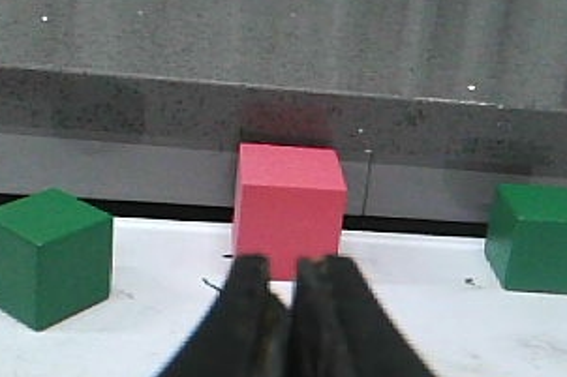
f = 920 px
<question>What would you say the width of the red cube at 291,192 is, in mm?</question>
<answer>About 61 mm.</answer>
